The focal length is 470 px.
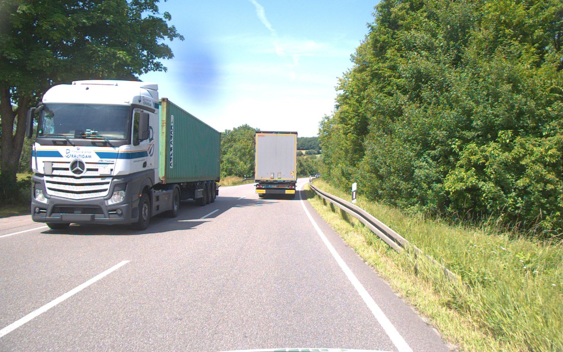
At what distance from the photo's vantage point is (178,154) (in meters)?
16.7

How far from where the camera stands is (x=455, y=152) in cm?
1303

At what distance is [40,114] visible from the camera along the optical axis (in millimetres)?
22526

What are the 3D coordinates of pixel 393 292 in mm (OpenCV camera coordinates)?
(1435, 1514, 6295)

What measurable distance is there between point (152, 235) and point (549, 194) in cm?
970

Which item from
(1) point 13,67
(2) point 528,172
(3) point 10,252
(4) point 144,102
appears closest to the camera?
(3) point 10,252

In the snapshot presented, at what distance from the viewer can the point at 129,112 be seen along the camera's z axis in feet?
41.8

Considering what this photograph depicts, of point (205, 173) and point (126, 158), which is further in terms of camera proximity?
point (205, 173)

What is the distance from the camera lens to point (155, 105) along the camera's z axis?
13649 millimetres

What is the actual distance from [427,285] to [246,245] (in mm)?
4805

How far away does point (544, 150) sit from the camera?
10784mm

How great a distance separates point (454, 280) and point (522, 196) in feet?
22.4

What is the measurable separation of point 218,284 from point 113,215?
7.00 m

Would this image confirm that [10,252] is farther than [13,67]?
No

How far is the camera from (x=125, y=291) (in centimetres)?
620

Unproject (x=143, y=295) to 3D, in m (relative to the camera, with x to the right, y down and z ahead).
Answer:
(-1.80, 1.47, 5.98)

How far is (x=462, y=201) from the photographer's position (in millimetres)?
12325

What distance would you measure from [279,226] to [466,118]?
6.07 m

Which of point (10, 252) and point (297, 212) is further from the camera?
point (297, 212)

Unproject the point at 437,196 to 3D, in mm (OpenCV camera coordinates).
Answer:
(4258, 631, 13273)

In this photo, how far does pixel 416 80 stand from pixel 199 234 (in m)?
9.30

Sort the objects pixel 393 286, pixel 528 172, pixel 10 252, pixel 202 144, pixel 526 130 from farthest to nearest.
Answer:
1. pixel 202 144
2. pixel 526 130
3. pixel 528 172
4. pixel 10 252
5. pixel 393 286

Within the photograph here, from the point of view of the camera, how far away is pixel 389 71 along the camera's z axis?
18.7 metres
